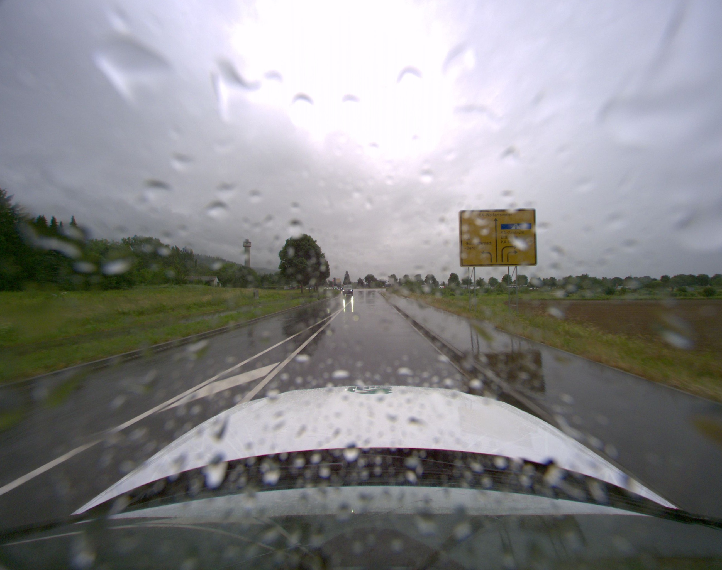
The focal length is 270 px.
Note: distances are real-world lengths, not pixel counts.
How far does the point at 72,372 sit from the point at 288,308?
45.6 feet

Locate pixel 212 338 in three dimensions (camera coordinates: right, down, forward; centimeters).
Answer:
(-604, 216, 1065)

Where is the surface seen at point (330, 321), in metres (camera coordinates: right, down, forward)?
(-1.56, 1.64, 11.95)

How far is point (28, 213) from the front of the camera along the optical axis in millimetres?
44765

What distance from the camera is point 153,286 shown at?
7768 cm

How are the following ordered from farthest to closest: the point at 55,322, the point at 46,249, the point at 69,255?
the point at 69,255
the point at 46,249
the point at 55,322

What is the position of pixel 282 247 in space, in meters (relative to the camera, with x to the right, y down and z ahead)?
(-15.66, -6.58, 50.33)

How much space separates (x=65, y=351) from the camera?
6572mm

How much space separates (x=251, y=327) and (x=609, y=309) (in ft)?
191

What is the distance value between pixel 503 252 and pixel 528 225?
5.49 ft

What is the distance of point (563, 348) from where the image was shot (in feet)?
17.7

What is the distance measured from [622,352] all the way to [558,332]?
84.0 inches

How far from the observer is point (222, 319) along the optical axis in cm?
1258

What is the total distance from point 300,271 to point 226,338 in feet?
125

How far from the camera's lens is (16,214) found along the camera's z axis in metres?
43.9

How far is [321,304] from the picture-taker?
107ft

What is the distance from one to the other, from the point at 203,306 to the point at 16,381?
1470 cm

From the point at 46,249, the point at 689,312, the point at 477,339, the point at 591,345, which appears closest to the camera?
the point at 591,345

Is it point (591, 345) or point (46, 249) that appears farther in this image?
point (46, 249)

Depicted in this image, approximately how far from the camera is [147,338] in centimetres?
824

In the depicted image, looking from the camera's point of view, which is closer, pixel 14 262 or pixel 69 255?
pixel 14 262

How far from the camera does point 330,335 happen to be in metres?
8.29

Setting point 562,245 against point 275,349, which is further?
point 562,245
